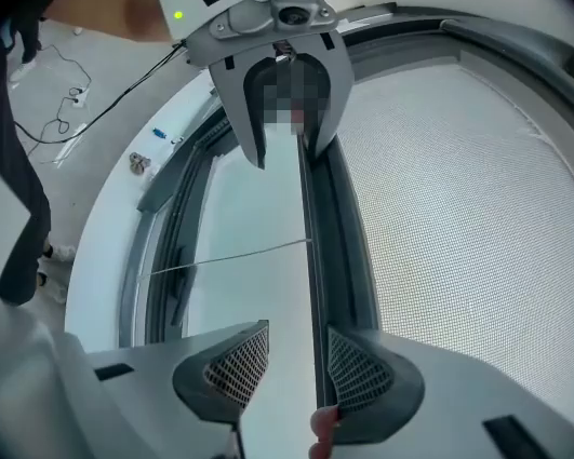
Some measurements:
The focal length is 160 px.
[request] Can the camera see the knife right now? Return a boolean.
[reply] false
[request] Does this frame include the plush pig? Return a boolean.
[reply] false
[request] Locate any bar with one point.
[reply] (310, 247)
